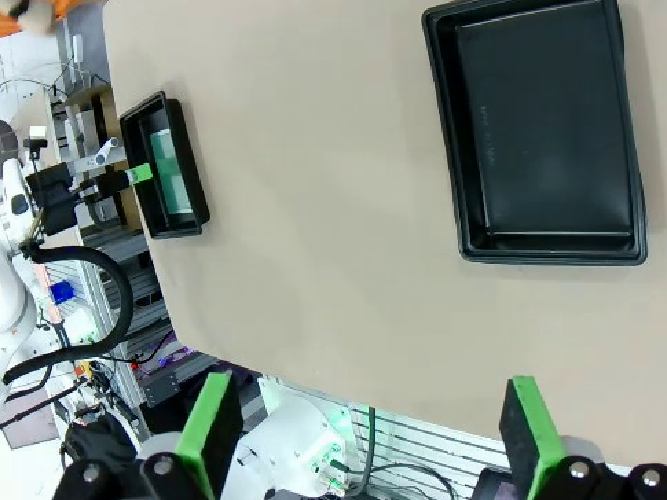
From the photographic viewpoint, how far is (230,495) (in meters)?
0.696

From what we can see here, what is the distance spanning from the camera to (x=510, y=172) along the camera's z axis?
34.8 cm

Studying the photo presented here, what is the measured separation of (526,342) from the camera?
386 mm

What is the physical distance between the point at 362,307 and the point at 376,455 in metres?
0.421

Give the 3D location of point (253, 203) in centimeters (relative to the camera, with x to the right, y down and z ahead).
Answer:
(-9.3, -5.3, 56.4)

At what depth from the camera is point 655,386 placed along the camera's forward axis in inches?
12.43

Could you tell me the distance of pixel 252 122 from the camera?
0.521m

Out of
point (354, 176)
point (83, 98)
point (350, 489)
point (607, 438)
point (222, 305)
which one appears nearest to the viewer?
point (607, 438)

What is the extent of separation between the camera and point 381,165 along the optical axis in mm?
428

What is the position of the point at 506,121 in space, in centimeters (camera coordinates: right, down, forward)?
(12.6, -9.5, 33.7)

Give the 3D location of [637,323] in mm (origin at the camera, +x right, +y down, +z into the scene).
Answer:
(225, 55, 315)

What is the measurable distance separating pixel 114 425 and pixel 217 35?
1654mm

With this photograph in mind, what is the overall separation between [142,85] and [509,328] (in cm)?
58.7

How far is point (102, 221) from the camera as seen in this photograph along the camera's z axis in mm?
2193

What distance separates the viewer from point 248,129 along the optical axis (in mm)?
529

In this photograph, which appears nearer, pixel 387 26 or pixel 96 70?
pixel 387 26

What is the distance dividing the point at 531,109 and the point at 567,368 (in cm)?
21.1

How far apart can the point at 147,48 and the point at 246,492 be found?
0.684 metres

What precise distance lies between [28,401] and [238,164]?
2419 mm

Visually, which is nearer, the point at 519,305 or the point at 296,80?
the point at 519,305

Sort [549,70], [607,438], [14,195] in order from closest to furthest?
1. [549,70]
2. [607,438]
3. [14,195]

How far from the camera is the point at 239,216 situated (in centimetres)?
59.0

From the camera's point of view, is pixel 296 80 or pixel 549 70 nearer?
pixel 549 70
